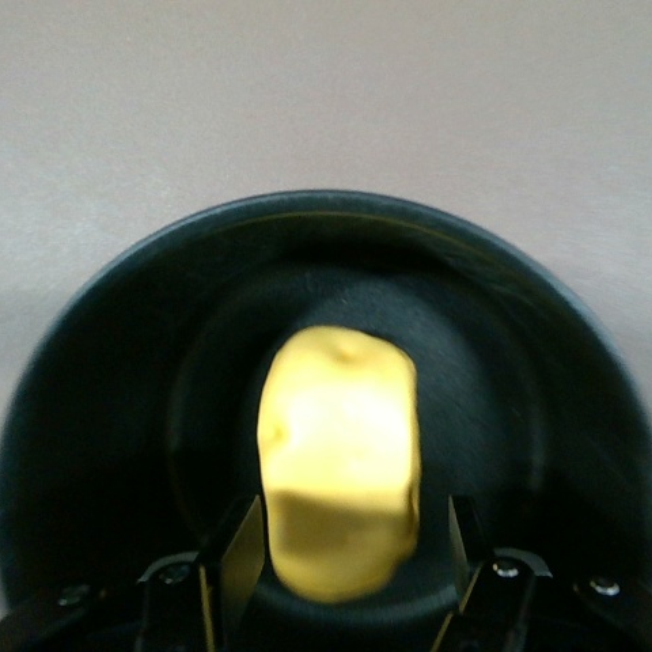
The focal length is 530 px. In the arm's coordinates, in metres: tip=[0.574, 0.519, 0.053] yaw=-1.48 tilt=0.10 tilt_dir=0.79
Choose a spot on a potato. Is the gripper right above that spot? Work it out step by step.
Potato: at (338, 455)
Going straight down, the gripper lands at: (355, 514)
Gap right in the picture ~ -0.005 m
Gap up in the picture ~ 0.020 m
Picture right, in the arm's axes = (cos(yaw), sin(yaw)) = (cos(-1.48), sin(-1.48)) = (0.091, -0.996)
Picture up, in the arm's axes = (-sin(yaw), cos(yaw)) = (0.996, 0.091)
Move = gap right * picture right + gap up * picture up = -0.005 * (0.091, -0.996) + 0.020 * (0.996, 0.091) = (0.019, 0.007) m
New position = tip + move = (0.574, 0.519) + (0.019, 0.007) = (0.593, 0.526) m
Distance to move = sqrt(0.019**2 + 0.007**2) = 0.02025 m
Lined up (within 0.02 m)? 0.02025 >= 0.02, so no
